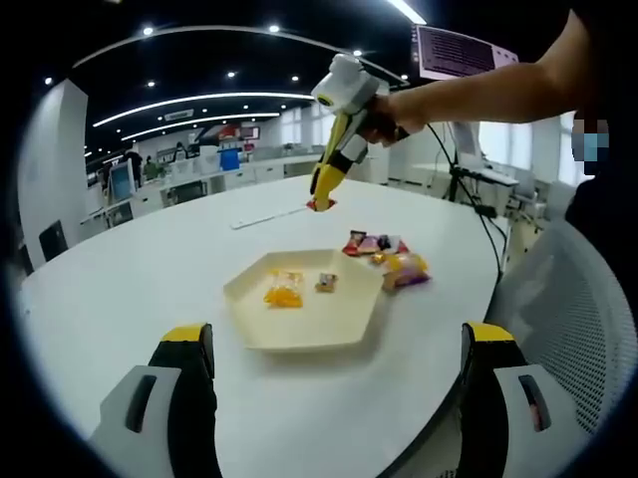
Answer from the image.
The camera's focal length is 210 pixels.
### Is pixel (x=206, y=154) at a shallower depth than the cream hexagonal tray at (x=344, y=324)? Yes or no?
No

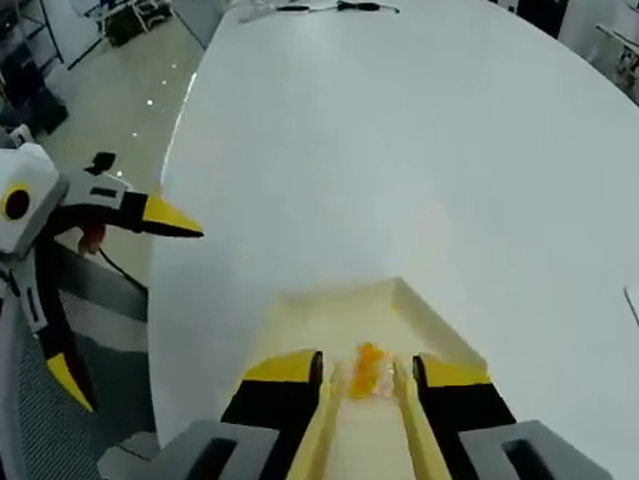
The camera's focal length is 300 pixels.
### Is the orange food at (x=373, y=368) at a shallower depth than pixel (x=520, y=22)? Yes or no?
Yes

